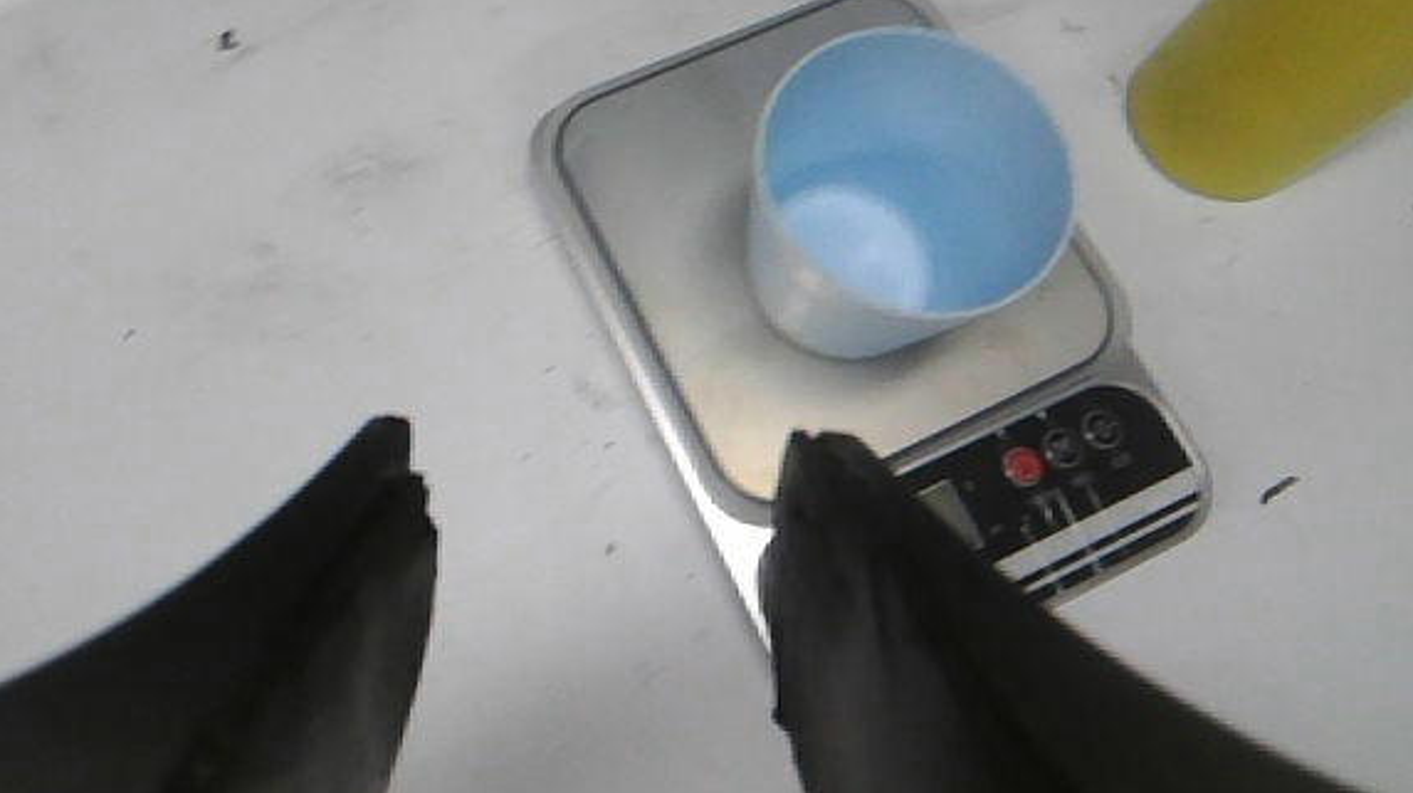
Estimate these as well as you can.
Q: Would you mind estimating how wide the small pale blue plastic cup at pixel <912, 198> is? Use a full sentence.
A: Measured across, the small pale blue plastic cup at pixel <912, 198> comes to 7.6 cm.
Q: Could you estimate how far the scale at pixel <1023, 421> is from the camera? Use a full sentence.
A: In this image, the depth of the scale at pixel <1023, 421> is roughly 36.6 cm.
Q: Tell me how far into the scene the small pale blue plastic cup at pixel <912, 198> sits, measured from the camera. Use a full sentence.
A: In camera coordinates, the small pale blue plastic cup at pixel <912, 198> has a depth of 35.3 cm.
